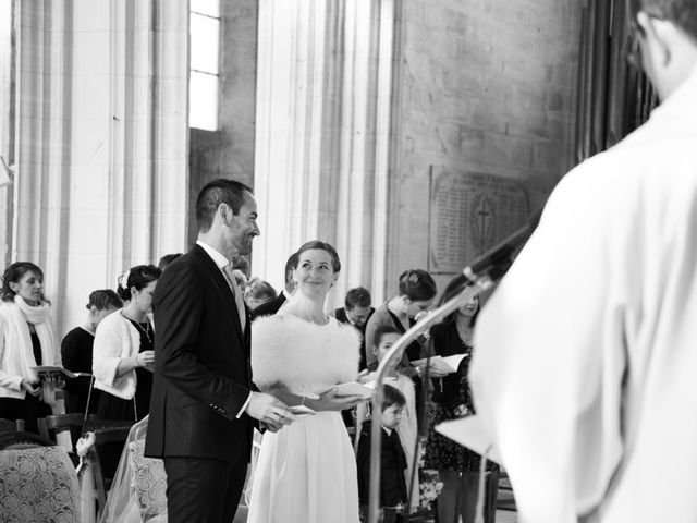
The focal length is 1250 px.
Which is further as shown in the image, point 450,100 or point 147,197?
point 450,100

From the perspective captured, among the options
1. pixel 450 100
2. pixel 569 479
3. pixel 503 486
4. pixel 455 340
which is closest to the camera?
pixel 569 479

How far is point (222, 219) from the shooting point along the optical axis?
4633 millimetres

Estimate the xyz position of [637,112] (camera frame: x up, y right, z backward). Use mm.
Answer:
(1704, 3315, -14297)

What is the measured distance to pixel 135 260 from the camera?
29.0 ft

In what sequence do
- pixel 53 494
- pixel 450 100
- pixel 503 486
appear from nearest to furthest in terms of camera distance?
pixel 53 494 < pixel 503 486 < pixel 450 100

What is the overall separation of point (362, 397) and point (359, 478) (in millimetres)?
1811

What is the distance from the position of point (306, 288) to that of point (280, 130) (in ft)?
19.7

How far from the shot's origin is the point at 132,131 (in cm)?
893

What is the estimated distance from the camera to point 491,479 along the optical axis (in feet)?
24.2

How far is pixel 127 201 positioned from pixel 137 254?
0.39 meters

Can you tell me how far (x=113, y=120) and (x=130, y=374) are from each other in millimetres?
2796

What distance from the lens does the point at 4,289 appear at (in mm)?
7648

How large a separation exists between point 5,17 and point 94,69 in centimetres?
70

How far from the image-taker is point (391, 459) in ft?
21.9

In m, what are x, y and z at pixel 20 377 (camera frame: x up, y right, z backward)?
(-0.68, -1.92, -7.31)

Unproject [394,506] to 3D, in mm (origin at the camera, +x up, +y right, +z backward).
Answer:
(-1306, 247, -6660)

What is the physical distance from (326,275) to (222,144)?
8723mm

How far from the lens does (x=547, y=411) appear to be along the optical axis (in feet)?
5.32

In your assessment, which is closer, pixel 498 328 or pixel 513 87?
pixel 498 328

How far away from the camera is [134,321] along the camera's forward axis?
679 cm

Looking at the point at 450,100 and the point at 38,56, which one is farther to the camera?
the point at 450,100

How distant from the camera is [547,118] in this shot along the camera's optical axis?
14656 millimetres
